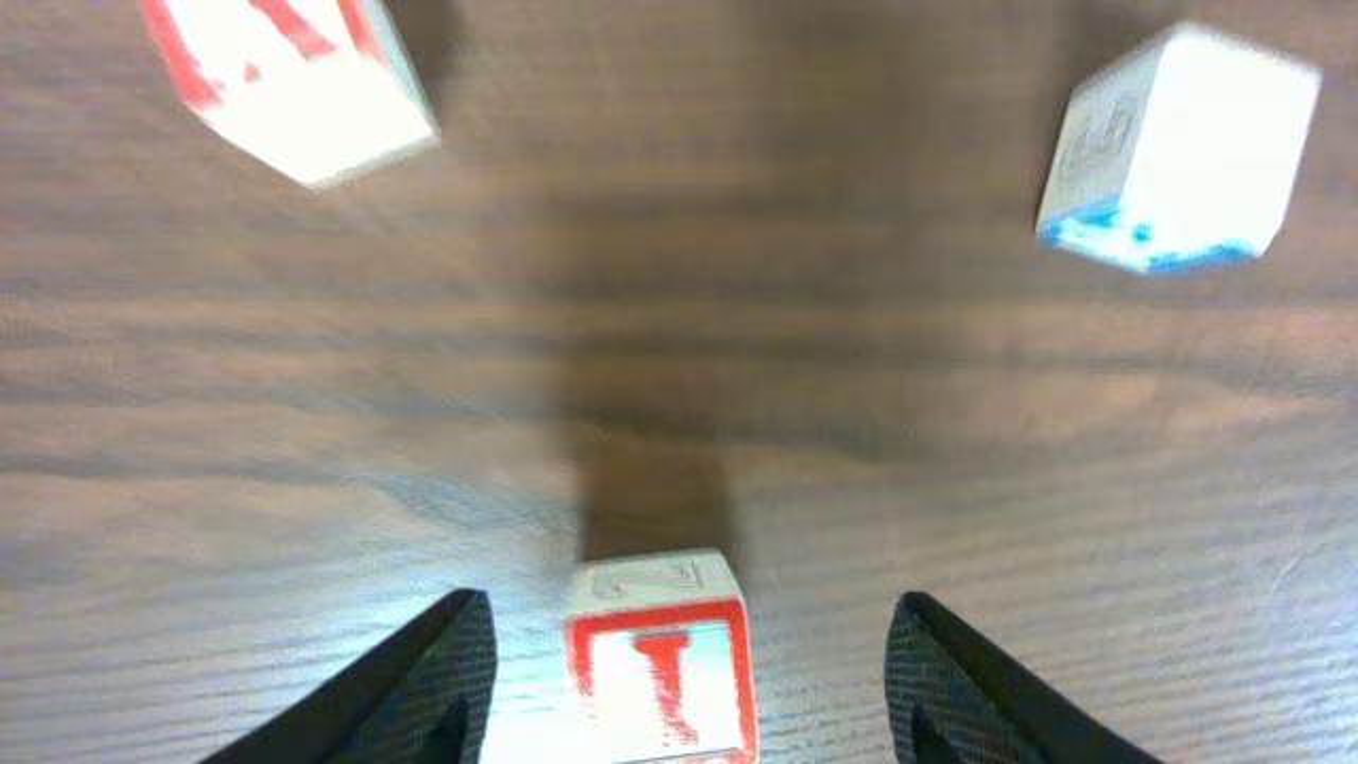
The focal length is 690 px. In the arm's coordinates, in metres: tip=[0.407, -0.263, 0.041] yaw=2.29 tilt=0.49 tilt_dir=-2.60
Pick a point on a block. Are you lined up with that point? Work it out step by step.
Block: at (1185, 128)
Going straight down, the gripper lands at: (666, 586)
Offset right in the picture ≈ 0.089 m
Offset up in the picture ≈ 0.080 m
Picture right, in the arm's axes = (cos(yaw), sin(yaw)) = (cos(2.29), sin(2.29)) = (-0.659, 0.752)
Picture up, in the arm's axes = (-sin(yaw), cos(yaw)) = (-0.752, -0.659)
Move = offset right × picture right + offset up × picture up = 0.089 × (-0.659, 0.752) + 0.080 × (-0.752, -0.659) = (-0.119, 0.014) m
New position = tip + move = (0.407, -0.263) + (-0.119, 0.014) = (0.288, -0.249) m
Length of the move = √((-0.119)² + 0.014²) = 0.120 m
Lined up (within 0.02 m)? 0.120 ≥ 0.02, so no
